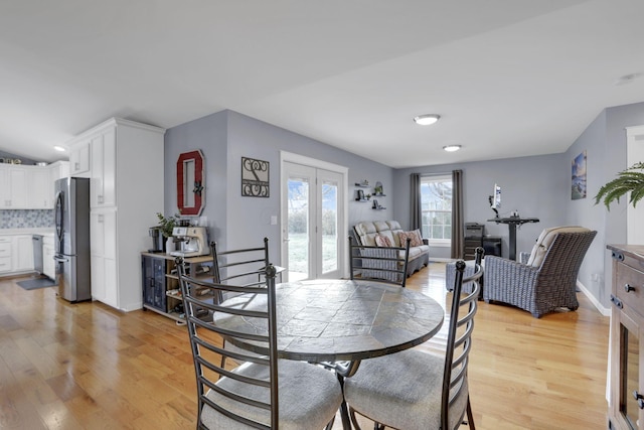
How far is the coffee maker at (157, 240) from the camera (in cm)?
379.9
